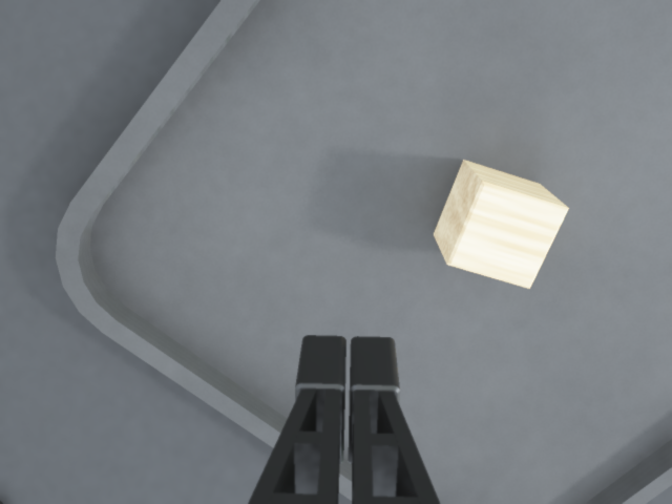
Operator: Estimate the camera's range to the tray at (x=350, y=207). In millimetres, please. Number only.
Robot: 204
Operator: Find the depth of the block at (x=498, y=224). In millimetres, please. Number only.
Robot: 177
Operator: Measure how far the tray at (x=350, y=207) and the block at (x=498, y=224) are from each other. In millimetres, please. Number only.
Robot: 52
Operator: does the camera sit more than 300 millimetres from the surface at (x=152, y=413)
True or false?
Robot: False.
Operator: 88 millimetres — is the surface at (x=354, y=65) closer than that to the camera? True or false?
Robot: False.
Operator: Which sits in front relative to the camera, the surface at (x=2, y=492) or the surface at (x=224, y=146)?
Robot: surface at (x=224, y=146)
